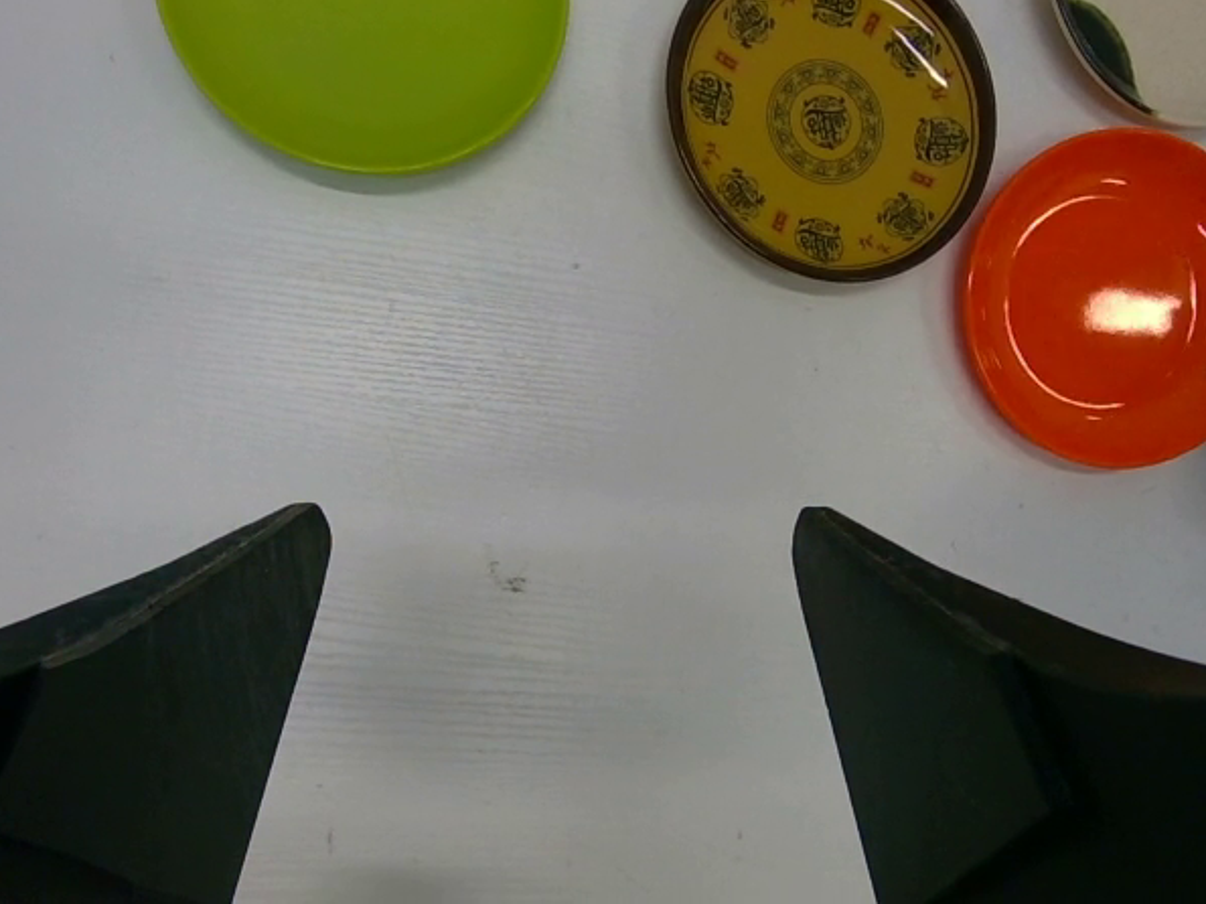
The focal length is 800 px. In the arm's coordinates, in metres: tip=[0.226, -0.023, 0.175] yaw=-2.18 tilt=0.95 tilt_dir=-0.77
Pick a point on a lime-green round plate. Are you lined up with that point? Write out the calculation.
Lime-green round plate: pixel (365, 51)
Where the gripper would land if lowered vertically: (485, 494)
Error right in the image ≈ -0.049 m
Error up in the image ≈ 0.171 m
Image right, in the arm's axes = (cos(yaw), sin(yaw)) = (cos(-2.18), sin(-2.18)) = (-0.572, -0.820)
Image up, in the arm's axes = (-sin(yaw), cos(yaw)) = (0.820, -0.572)
Move = error right × image right + error up × image up = -0.049 × (-0.572, -0.820) + 0.171 × (0.820, -0.572) = (0.168, -0.058) m
Goal = tip + move = (0.226, -0.023) + (0.168, -0.058) = (0.394, -0.081) m
Length of the move = √(0.168² + (-0.058)²) = 0.178 m
Lined up (within 0.02 m)? 0.178 ≥ 0.02, so no
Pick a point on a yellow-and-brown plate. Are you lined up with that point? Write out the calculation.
Yellow-and-brown plate: pixel (830, 88)
Where the gripper would land if lowered vertically: (485, 494)
Error right in the image ≈ 0.146 m
Error up in the image ≈ 0.176 m
Image right, in the arm's axes = (cos(yaw), sin(yaw)) = (cos(-2.18), sin(-2.18)) = (-0.572, -0.820)
Image up, in the arm's axes = (-sin(yaw), cos(yaw)) = (0.820, -0.572)
Move = error right × image right + error up × image up = 0.146 × (-0.572, -0.820) + 0.176 × (0.820, -0.572) = (0.061, -0.220) m
Goal = tip + move = (0.226, -0.023) + (0.061, -0.220) = (0.287, -0.243) m
Length of the move = √(0.061² + (-0.220)²) = 0.228 m
Lined up (within 0.02 m)? 0.228 ≥ 0.02, so no
